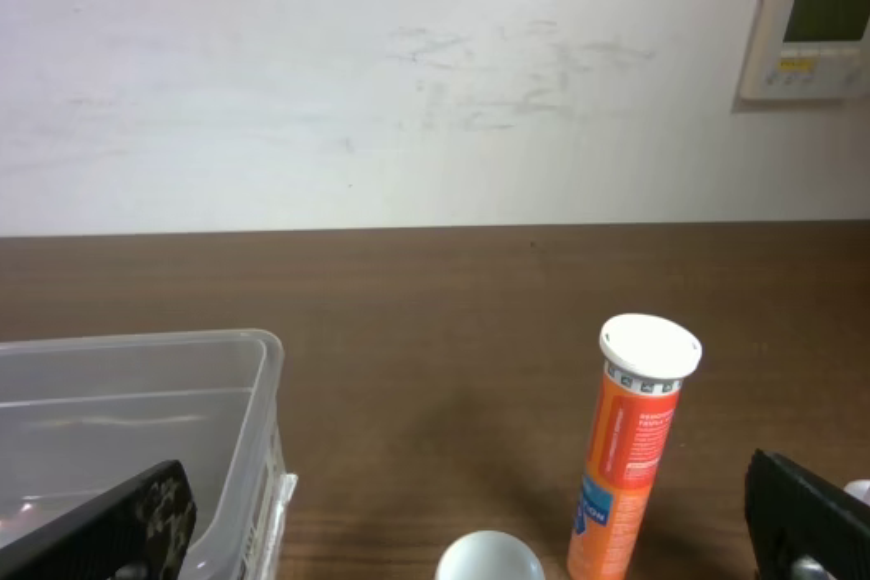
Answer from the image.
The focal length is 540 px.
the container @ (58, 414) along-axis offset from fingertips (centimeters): 14.4
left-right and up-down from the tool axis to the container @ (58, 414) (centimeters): 19.6 to the left, then 9.4 down
